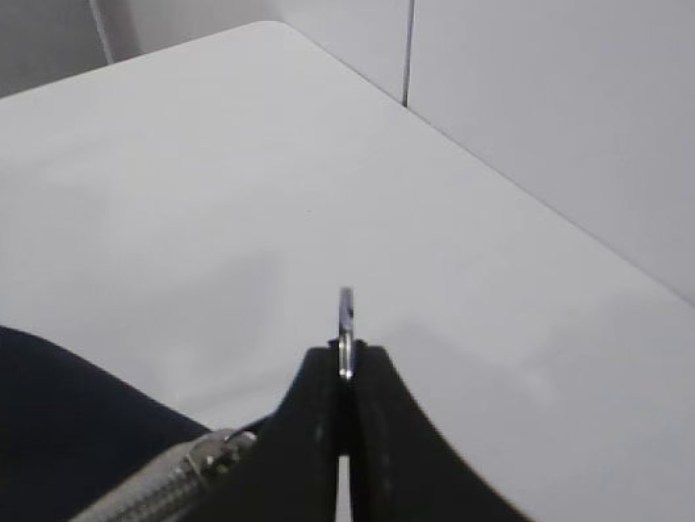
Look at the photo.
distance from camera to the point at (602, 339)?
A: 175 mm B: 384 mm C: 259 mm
B
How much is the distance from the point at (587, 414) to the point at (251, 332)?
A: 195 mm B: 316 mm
A
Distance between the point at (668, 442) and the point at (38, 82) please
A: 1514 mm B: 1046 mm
B
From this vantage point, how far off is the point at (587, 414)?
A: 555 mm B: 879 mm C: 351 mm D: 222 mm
C
